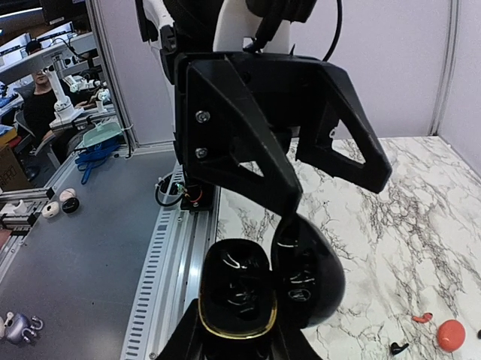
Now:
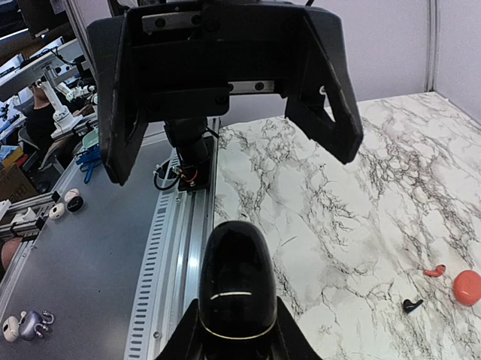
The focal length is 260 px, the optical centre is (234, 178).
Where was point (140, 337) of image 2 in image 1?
[134, 356]
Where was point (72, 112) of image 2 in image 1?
[74, 104]
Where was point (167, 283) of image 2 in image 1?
[165, 305]
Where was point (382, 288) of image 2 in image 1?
[372, 330]
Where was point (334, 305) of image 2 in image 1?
[327, 342]
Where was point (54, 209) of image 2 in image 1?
[48, 207]
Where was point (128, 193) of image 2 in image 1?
[126, 203]
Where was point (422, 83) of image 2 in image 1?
[427, 126]
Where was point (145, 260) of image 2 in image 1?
[142, 278]
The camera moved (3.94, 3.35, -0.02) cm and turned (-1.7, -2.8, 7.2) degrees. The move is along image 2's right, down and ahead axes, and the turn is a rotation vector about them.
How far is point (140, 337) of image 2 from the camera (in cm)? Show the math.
Match in image 1: (134, 356)
Lens distortion: too large to triangulate
Depth by eye ≈ 30.7 cm
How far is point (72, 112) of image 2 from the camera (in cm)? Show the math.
Match in image 1: (74, 104)
Lens distortion: too large to triangulate
Depth by eye ≈ 116.0 cm
